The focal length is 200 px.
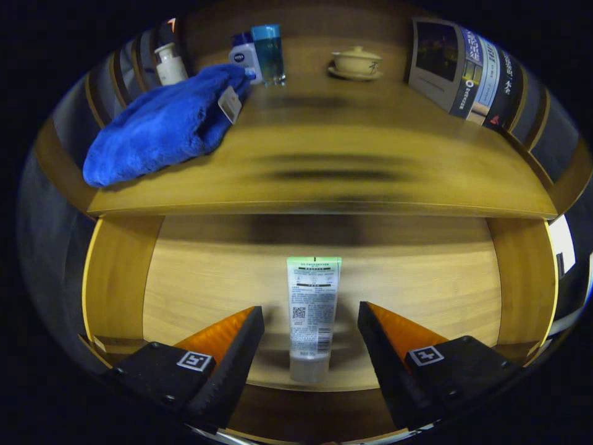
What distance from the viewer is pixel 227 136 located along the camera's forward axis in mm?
175

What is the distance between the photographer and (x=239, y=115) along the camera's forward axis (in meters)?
0.198

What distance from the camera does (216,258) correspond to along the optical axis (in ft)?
0.708

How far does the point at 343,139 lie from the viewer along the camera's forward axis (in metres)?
0.154

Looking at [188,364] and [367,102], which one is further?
[367,102]

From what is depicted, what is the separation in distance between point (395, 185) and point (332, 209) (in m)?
0.049

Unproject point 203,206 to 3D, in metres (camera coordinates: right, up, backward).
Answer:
(-0.069, 0.014, -0.138)

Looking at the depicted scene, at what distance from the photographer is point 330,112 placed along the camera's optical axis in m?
0.180

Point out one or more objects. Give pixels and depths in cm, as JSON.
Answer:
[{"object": "open wooden drawer", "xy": [205, 279], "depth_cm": 20.6}]

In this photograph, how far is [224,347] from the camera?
82 mm

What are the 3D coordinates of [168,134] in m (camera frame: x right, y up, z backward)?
(-0.110, 0.086, -0.130)

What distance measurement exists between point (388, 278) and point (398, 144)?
150 millimetres

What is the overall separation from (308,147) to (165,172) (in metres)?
0.139

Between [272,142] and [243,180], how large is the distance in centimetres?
5.0

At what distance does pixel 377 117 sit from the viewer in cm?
17.1

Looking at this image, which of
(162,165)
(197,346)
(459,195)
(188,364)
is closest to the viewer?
(188,364)

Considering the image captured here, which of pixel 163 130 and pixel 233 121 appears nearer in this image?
pixel 163 130

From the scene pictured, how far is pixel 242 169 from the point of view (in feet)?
0.484
